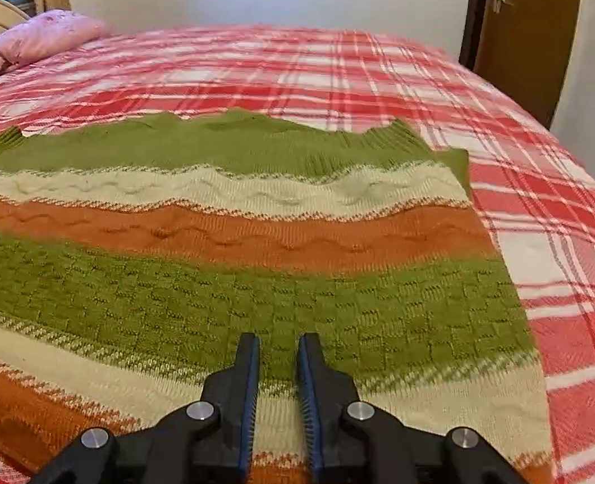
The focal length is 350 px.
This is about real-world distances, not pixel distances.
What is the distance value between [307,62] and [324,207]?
44.5 cm

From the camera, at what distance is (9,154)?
0.217m

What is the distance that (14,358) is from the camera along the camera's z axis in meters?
0.099

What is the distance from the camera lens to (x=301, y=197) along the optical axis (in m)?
0.179

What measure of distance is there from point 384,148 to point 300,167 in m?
0.060

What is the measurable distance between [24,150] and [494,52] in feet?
7.744

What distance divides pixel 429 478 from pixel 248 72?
0.483m

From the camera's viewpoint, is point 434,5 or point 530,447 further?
point 434,5

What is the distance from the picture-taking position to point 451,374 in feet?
0.336

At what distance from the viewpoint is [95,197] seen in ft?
0.553

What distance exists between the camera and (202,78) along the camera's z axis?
1.335ft

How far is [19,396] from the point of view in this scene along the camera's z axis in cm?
8.7

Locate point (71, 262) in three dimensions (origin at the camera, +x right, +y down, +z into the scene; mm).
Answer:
(-104, 9, 134)

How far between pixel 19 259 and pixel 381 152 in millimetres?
217

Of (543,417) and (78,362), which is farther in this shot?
(78,362)

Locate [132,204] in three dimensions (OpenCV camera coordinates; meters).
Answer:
(-0.086, -0.020, 0.165)

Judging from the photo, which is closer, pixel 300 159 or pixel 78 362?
pixel 78 362

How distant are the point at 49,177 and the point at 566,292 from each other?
33.3cm

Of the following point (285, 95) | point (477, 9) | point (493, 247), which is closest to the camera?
point (493, 247)

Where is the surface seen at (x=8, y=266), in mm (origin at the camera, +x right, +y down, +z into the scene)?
(-146, 11, 129)

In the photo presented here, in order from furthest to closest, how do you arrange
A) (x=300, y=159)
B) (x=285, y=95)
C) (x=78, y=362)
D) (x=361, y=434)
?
(x=285, y=95)
(x=300, y=159)
(x=78, y=362)
(x=361, y=434)

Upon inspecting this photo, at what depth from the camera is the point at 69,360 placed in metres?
0.105

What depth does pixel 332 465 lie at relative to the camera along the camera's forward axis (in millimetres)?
63
